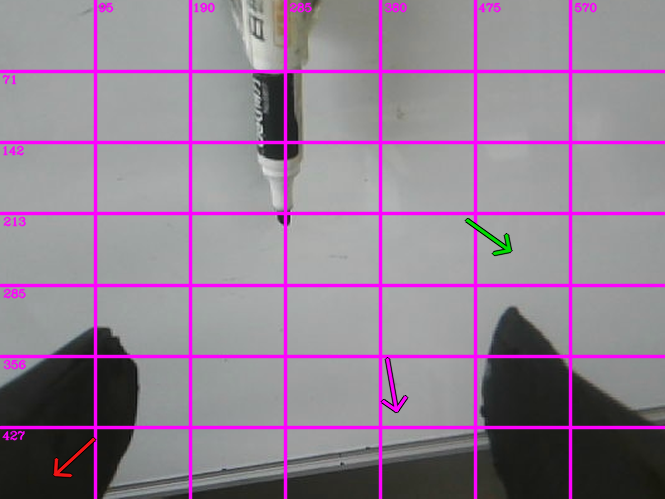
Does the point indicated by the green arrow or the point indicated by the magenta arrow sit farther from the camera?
the point indicated by the magenta arrow
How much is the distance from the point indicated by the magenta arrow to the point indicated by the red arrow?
0.292 m
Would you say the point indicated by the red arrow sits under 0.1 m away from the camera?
yes
